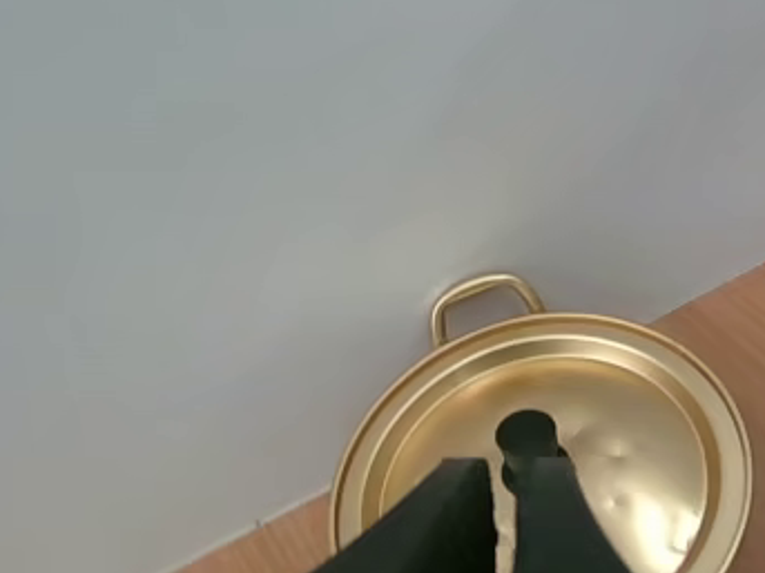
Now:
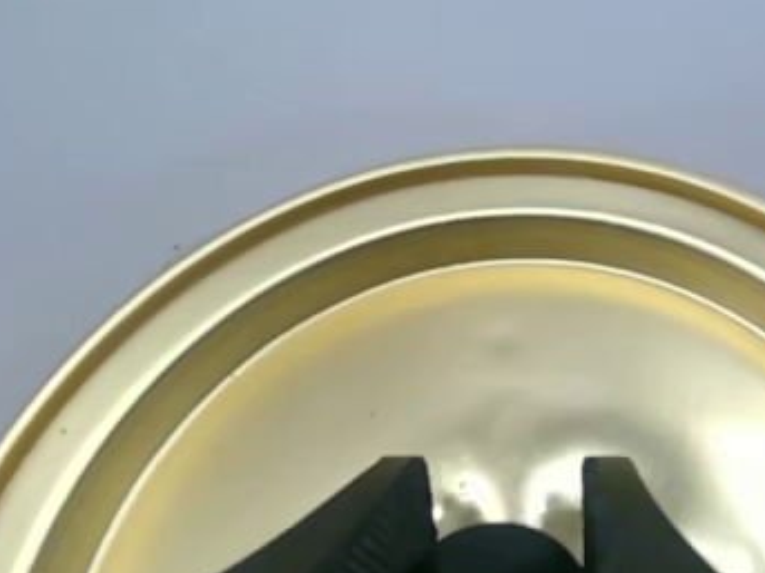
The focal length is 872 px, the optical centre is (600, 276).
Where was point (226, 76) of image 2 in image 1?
out of view
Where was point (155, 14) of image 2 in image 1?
out of view
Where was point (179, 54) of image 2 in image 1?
out of view
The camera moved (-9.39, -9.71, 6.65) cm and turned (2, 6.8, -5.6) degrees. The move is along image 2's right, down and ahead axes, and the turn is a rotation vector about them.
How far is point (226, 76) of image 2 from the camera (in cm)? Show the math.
Same point in image 1: out of view, so can't triangulate
Depth ≈ 16.5 cm
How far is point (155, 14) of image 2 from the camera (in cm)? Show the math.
Same point in image 1: out of view, so can't triangulate
Depth ≈ 15.1 cm
